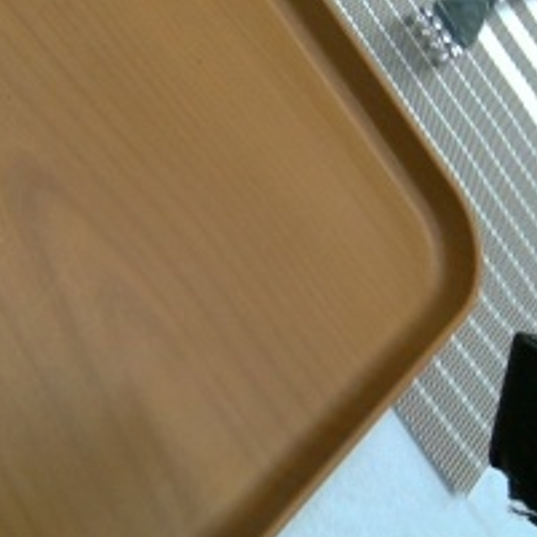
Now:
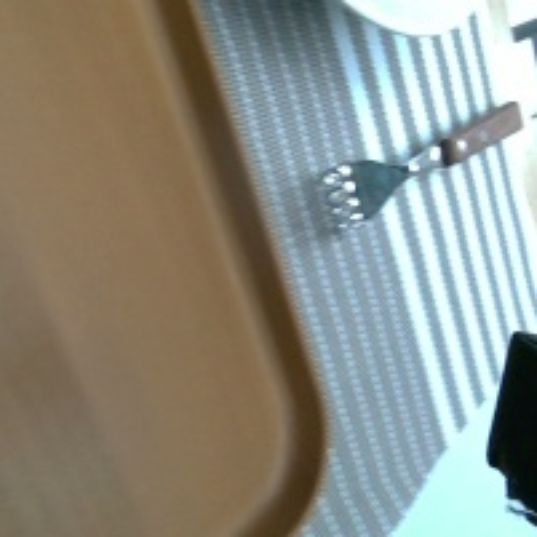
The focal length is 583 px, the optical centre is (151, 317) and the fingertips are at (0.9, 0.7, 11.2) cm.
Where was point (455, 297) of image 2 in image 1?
out of view
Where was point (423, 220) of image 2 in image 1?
[526, 39]
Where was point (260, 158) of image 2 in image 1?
[343, 12]
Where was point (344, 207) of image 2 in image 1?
[439, 40]
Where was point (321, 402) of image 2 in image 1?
[470, 218]
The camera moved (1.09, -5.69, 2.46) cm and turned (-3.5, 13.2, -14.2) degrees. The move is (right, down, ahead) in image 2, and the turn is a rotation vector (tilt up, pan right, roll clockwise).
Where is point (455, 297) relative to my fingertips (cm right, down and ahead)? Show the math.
Same point in image 1: out of view, so can't triangulate
Depth by eye: about 27.7 cm
Right of the camera: about 14.6 cm
Down from the camera: about -0.9 cm
From the fingertips = (right, down, depth) - fingertips = (14.6, -0.9, 27.7) - (0.9, 0.7, 11.2) = (13.7, -1.6, 16.5) cm
Would the fingertips close on that exact spot? no
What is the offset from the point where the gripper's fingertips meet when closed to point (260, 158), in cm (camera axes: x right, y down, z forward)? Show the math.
Same point in image 1: (343, 12)
Lens distortion: small
Corrected for the turn = (343, 12) rotated by (3.5, -13.2, 14.2) degrees = (277, 25)
Parallax in y = 25 - 158 = -133 px
Pixels from centre = 25 - 317 = -292 px
Depth = (focal length * move down - pixels from centre * move ahead) / parallax = (583 * (-5.69) - (-292) * 2.46) / (-133) = (-3317.27 - (-718.32)) / (-133) = -2598.95 / (-133) = 19.5 cm
Right of the camera = (x - centre x) * depth / focal length = (260 - 151) * 19.5 / 583 = 3.6 cm
Down from the camera = (y - centre y) * depth / focal length = (158 - 317) * 19.5 / 583 = -5.3 cm
From the fingertips = (right, down, depth) - fingertips = (3.6, -5.3, 19.5) - (0.9, 0.7, 11.2) = (2.7, -6.0, 8.3) cm
Would the fingertips close on that exact spot? no
